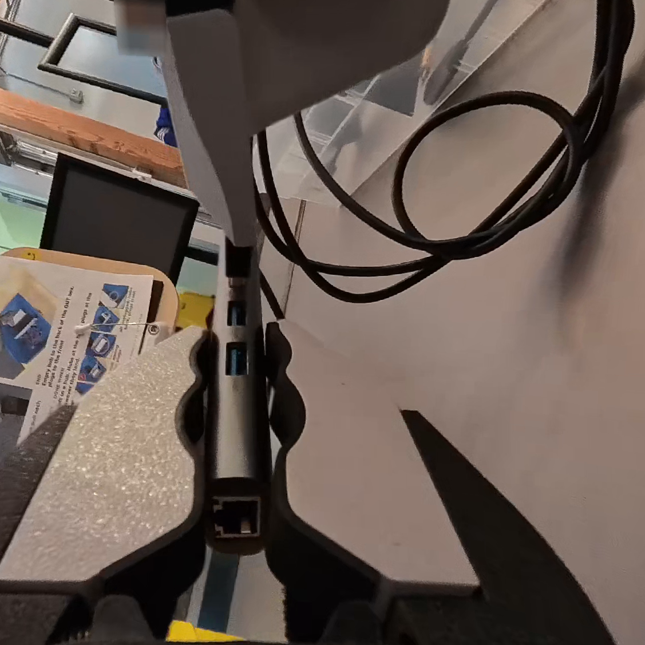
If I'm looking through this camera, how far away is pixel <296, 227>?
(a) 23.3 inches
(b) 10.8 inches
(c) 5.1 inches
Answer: (a) 23.3 inches
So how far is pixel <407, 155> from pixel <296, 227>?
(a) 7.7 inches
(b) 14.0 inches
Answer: (b) 14.0 inches
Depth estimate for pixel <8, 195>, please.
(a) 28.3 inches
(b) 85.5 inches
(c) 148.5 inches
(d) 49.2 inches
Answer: (c) 148.5 inches
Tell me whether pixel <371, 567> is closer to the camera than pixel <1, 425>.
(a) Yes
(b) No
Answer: (a) Yes
